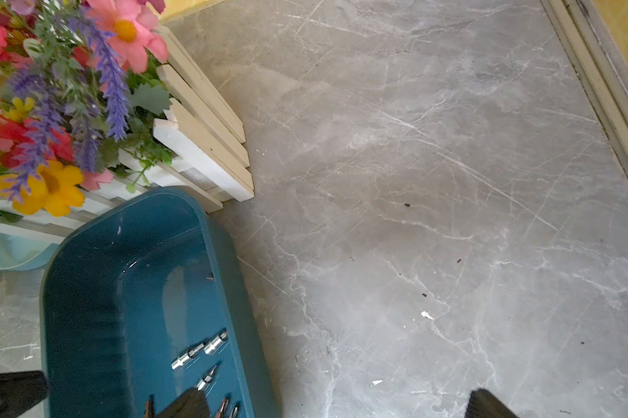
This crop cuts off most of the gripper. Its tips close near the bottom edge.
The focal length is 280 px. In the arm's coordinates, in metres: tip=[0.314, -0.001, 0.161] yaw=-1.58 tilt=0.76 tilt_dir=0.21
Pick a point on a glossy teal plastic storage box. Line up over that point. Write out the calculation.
Glossy teal plastic storage box: at (142, 285)
Spot straight below the gripper: (369, 357)
Offset right in the picture ≈ -0.241 m
Offset up in the picture ≈ 0.061 m
Picture right, in the arm's axes = (cos(yaw), sin(yaw)) = (cos(-1.58), sin(-1.58)) = (-0.009, -1.000)
Picture up, in the arm's axes = (-sin(yaw), cos(yaw)) = (1.000, -0.009)
Move = offset right × picture right + offset up × picture up = -0.241 × (-0.009, -1.000) + 0.061 × (1.000, -0.009) = (0.063, 0.240) m
New position = tip + move = (0.314, -0.001) + (0.063, 0.240) = (0.377, 0.239) m
Length of the move = √(0.063² + 0.240²) = 0.248 m
Lined up before the move (within 0.02 m)? 0.248 ≥ 0.02, so no
